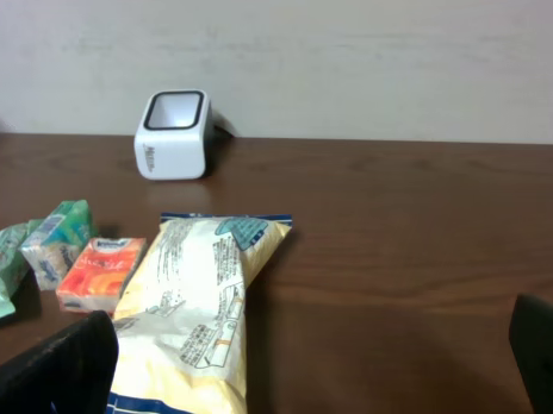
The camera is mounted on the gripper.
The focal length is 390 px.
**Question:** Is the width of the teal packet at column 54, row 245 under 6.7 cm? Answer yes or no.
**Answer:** yes

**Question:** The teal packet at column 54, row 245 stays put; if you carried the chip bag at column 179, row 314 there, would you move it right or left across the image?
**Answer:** left

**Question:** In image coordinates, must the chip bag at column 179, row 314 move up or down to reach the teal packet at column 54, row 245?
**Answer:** up

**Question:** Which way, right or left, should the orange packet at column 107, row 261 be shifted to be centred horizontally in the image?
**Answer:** right

